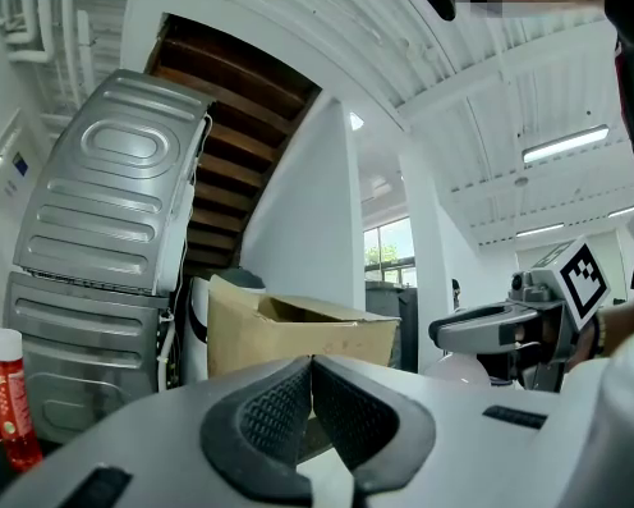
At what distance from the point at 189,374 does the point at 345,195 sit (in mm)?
1499

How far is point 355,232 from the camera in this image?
1.037 meters

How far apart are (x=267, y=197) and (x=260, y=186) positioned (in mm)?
281

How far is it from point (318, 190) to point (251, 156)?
760 millimetres

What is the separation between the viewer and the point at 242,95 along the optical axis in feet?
4.035

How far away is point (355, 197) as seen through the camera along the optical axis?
3.640 feet

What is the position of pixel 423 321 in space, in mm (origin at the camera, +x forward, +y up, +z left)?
(1397, -534, -862)

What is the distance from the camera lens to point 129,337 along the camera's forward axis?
36.4 cm

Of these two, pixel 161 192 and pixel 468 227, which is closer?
pixel 161 192

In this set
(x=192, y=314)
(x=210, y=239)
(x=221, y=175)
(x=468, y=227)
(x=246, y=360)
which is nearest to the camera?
(x=246, y=360)

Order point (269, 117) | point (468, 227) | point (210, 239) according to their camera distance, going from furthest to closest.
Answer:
1. point (468, 227)
2. point (210, 239)
3. point (269, 117)

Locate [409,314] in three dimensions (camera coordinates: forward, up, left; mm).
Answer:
(1545, -512, -806)

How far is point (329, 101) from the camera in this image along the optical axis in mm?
1433

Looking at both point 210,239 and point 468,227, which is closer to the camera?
point 210,239

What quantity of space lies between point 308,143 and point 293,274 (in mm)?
1147

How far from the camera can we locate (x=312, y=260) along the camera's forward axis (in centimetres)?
122.3

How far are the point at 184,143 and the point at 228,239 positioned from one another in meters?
1.677

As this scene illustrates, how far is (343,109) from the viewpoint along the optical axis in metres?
1.312

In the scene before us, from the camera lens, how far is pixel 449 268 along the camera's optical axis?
4.738ft

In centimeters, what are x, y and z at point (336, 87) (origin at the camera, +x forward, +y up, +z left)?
(120.2, 124.3, -16.3)

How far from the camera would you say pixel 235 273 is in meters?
1.270

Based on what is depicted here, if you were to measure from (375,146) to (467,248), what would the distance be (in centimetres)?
526.6

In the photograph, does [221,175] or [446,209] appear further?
[446,209]
